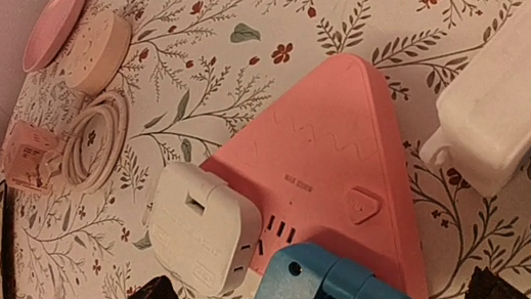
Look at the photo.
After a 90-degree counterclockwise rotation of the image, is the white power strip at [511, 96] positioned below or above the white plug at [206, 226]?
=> above
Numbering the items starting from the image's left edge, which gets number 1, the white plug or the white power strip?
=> the white plug
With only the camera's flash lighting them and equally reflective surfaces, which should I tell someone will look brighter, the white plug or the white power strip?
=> the white power strip
